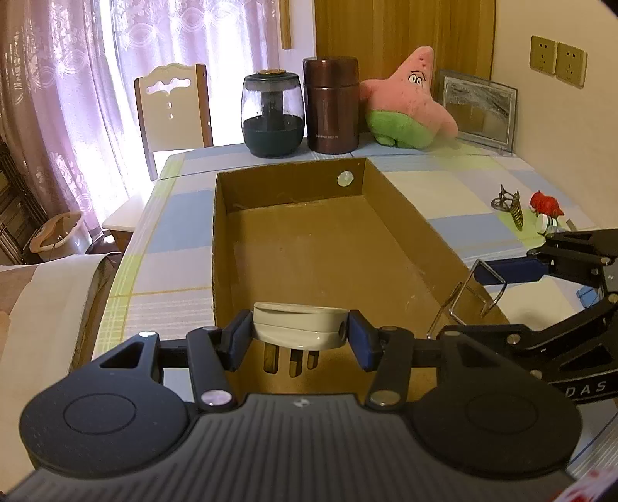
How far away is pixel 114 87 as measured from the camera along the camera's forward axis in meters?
1.063

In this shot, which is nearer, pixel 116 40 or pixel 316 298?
pixel 316 298

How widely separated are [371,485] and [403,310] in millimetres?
249

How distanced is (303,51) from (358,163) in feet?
1.468

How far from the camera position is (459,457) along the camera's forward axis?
3.8 centimetres

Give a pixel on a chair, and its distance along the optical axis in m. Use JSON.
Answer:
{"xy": [174, 112], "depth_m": 1.047}

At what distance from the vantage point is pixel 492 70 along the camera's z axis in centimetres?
56.1

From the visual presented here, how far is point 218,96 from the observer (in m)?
1.262

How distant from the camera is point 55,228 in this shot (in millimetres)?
1307

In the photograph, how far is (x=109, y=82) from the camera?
1033 millimetres

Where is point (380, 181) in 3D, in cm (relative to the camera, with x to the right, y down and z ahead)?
(10.6, -8.5, 37.1)

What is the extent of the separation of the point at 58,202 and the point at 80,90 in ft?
2.524

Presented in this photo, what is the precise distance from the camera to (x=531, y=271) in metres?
0.152

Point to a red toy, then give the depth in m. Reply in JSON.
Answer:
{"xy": [547, 205], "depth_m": 0.346}

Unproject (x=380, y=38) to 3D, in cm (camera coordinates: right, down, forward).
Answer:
(17.5, -45.5, 50.0)

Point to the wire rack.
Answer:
[457, 301]

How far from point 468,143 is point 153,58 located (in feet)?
4.530

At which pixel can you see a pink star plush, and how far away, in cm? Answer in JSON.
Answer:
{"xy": [410, 104], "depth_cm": 49.1}

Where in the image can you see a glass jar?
(272, 116)

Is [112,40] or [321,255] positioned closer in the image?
[321,255]

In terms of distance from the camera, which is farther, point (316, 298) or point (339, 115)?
point (339, 115)

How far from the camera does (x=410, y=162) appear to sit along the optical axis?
20.41 inches

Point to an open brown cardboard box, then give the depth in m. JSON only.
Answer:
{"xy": [406, 216], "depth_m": 0.320}
